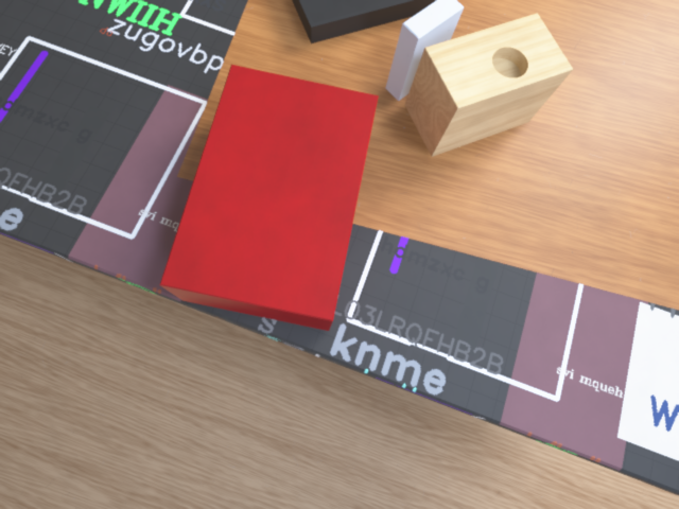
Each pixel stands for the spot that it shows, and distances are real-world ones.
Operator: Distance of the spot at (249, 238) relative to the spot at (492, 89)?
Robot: About 8.2 inches.
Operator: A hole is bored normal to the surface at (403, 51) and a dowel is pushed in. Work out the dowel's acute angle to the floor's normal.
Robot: About 90 deg.
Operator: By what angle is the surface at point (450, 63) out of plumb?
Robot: About 90 deg.
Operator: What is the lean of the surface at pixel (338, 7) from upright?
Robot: About 90 deg.
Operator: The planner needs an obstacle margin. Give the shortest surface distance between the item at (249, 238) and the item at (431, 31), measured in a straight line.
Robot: About 1.8 inches.
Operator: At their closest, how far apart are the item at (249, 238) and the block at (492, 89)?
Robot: About 1.7 inches.
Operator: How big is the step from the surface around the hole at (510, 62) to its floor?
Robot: About 0.5 inches.
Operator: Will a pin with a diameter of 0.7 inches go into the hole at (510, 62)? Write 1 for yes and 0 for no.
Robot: 1
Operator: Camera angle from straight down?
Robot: About 17 deg.
